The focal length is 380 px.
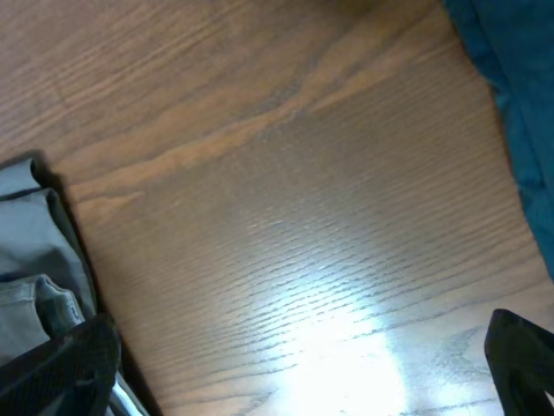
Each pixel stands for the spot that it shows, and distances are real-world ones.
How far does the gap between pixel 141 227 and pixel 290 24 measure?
183 millimetres

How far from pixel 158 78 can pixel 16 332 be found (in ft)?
0.786

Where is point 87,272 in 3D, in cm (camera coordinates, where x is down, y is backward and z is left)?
(5.1, -30.9, 15.2)

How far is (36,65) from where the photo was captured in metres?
0.291

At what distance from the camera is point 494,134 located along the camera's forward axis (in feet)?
0.750

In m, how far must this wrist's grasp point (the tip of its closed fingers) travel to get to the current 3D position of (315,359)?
0.203

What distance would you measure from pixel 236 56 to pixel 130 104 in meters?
0.087

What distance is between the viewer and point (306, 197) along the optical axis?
26.2 centimetres

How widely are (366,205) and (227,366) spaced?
167 millimetres

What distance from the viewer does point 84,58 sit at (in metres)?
0.282

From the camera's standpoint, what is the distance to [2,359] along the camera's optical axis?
0.333 meters

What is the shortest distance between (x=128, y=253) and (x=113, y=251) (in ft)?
0.043

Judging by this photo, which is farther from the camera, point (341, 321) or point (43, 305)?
point (43, 305)

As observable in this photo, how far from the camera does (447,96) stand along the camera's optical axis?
0.231 m

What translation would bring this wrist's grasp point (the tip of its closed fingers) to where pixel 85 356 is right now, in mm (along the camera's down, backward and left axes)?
(-1, 8, 48)

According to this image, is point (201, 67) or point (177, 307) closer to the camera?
point (201, 67)

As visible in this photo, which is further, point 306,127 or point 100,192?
point 100,192

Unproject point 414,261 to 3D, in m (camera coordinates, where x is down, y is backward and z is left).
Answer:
(0.037, -0.252, -0.095)

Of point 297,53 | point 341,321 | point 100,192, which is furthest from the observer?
point 100,192

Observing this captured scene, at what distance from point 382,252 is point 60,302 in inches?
10.07

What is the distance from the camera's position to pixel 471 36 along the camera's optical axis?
0.713ft

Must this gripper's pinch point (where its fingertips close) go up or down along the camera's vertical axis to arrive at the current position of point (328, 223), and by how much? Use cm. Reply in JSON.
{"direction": "up", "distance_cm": 2.4}

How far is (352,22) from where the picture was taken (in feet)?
0.777

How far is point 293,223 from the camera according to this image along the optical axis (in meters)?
0.267

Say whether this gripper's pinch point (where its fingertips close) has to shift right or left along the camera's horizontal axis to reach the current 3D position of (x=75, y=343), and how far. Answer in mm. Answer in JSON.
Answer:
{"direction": "left", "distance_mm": 49}

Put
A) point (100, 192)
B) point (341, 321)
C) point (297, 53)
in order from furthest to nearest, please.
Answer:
point (100, 192) → point (341, 321) → point (297, 53)

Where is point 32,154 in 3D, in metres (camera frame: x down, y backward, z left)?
(-0.042, -0.305, 0.192)
